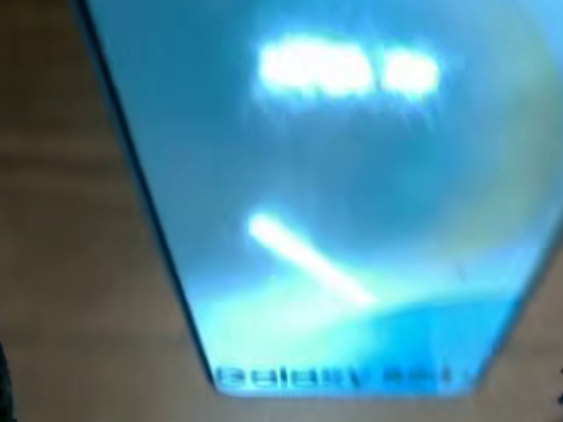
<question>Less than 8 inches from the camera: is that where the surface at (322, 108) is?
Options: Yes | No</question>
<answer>Yes</answer>
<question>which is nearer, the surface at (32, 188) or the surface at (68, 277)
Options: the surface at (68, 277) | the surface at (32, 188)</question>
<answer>the surface at (32, 188)</answer>
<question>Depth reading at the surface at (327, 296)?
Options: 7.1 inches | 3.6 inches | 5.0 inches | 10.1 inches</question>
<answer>5.0 inches</answer>
